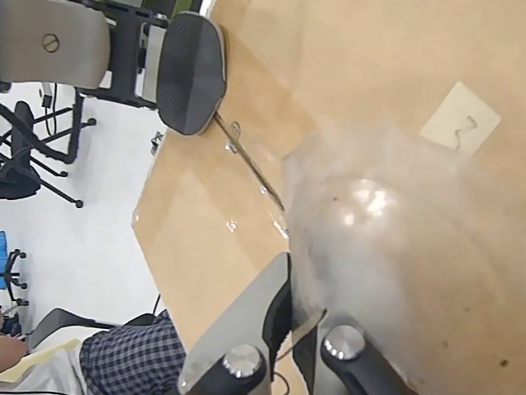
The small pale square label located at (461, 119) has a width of 0.018 meters.
